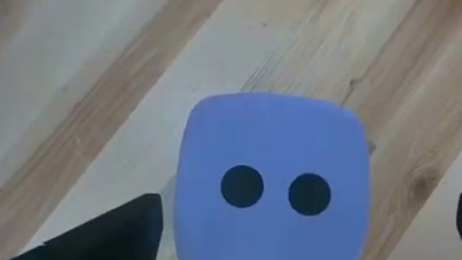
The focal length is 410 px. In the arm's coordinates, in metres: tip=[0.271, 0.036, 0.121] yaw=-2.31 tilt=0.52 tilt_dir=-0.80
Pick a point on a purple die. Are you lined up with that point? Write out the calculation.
Purple die: pixel (267, 190)
Spot straight below the gripper: (300, 208)
Gap right in the picture ≈ -0.013 m
Gap up in the picture ≈ 0.007 m
Picture right, in the arm's axes = (cos(yaw), sin(yaw)) = (cos(-2.31), sin(-2.31)) = (-0.674, -0.739)
Picture up, in the arm's axes = (-sin(yaw), cos(yaw)) = (0.739, -0.674)
Move = gap right × picture right + gap up × picture up = -0.013 × (-0.674, -0.739) + 0.007 × (0.739, -0.674) = (0.014, 0.005) m
Target = tip + move = (0.271, 0.036) + (0.014, 0.005) = (0.285, 0.041) m
Length of the move = √(0.014² + 0.005²) = 0.015 m
Lined up (within 0.02 m)? 0.015 < 0.02, so yes
